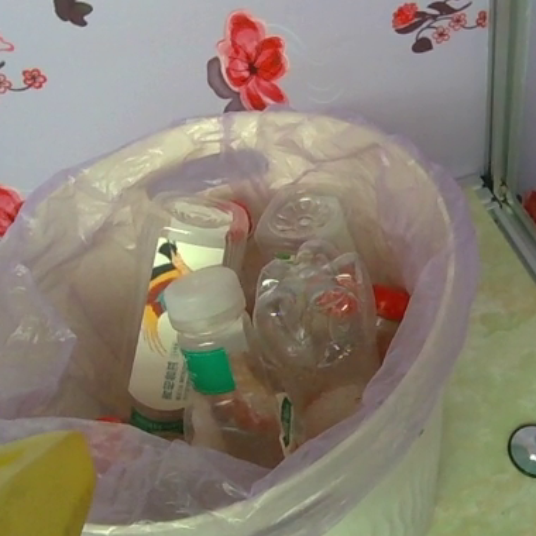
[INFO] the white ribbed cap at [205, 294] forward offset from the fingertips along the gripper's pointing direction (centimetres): 17.4
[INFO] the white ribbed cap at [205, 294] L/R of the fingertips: left
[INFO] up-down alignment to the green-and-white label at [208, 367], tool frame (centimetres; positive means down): 10.9
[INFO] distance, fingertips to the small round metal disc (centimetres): 44.0
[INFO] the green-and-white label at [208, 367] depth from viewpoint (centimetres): 28.7
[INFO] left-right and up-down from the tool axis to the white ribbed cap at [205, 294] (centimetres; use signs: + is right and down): -7.4, 7.2
